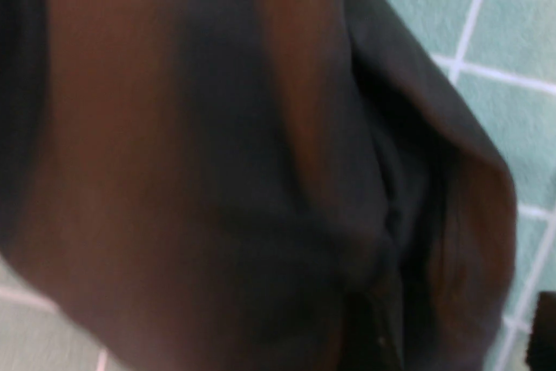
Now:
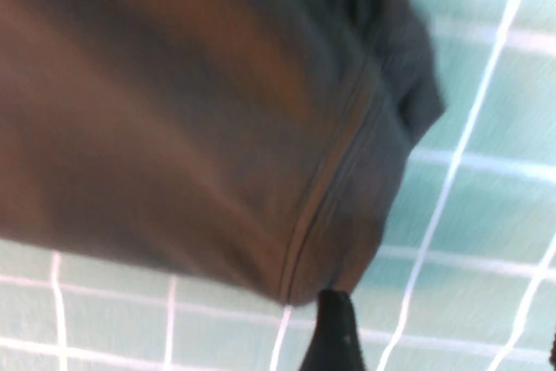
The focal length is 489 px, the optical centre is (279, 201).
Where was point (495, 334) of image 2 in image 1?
out of view
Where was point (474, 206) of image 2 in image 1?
out of view
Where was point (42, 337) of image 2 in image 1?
out of view
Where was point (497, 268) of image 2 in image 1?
out of view
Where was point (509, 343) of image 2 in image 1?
out of view
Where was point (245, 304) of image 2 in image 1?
out of view
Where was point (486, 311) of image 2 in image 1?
out of view
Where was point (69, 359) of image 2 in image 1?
out of view
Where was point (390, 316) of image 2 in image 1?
out of view
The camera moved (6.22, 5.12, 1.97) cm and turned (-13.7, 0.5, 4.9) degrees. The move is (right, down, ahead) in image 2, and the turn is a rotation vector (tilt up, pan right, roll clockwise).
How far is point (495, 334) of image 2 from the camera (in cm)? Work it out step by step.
In image 1: out of view, so can't triangulate
Depth ≈ 20.9 cm
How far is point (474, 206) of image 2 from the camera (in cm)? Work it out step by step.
In image 1: out of view, so can't triangulate
Depth ≈ 18.1 cm
